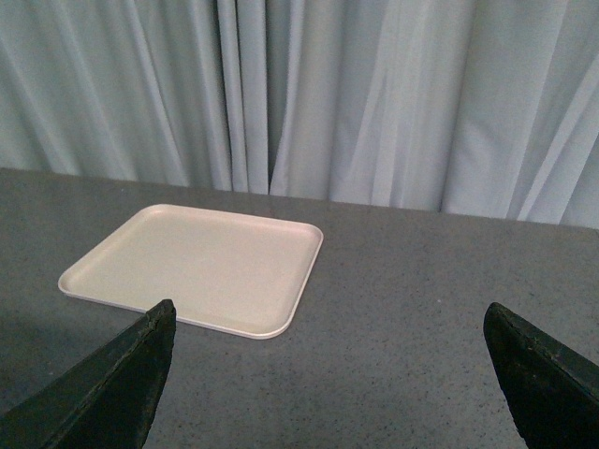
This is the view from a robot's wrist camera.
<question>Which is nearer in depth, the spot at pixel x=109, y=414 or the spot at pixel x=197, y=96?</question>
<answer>the spot at pixel x=109, y=414</answer>
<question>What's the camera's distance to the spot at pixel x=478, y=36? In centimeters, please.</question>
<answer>approx. 47.2 centimeters</answer>
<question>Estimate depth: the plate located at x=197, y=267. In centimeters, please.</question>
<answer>approx. 50.7 centimeters</answer>
